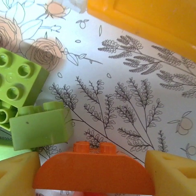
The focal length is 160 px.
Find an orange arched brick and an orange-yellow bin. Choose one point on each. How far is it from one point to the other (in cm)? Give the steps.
Orange arched brick: pixel (93, 173), depth ≈ 7.8 cm
Orange-yellow bin: pixel (163, 24), depth ≈ 8.7 cm
Difference in the image plane ≈ 8.7 cm
Depth difference = 8.7 - 7.8 = 0.9 cm
Total distance = √(difference in the image plane² + depth difference²) = √(8.7² + 0.9²) = 8.7 cm
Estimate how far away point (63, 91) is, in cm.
12.3
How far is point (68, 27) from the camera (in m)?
0.12
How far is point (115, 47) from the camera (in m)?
0.12
